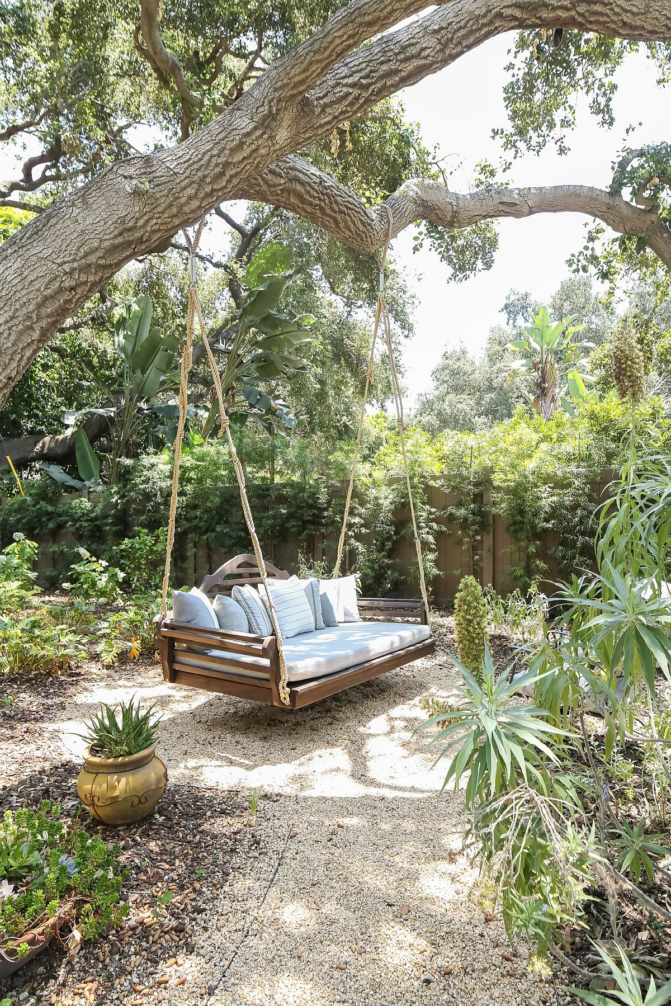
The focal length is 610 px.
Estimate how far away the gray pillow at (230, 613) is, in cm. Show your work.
Edge pixels: (216, 594), (247, 632)
Physical size ≈ 33.2 cm
Apparent size = sqrt((247 - 216)^2 + (632 - 594)^2) = 49 px
Distance = focal length * physical size / apparent size = 610 * 33.2 / 49 = 413.3 cm
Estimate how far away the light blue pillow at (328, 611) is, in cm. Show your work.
Edge pixels: (322, 592), (331, 626)
Physical size ≈ 29.0 cm
Apparent size = sqrt((331 - 322)^2 + (626 - 592)^2) = 35 px
Distance = focal length * physical size / apparent size = 610 * 29.0 / 35 = 505.4 cm
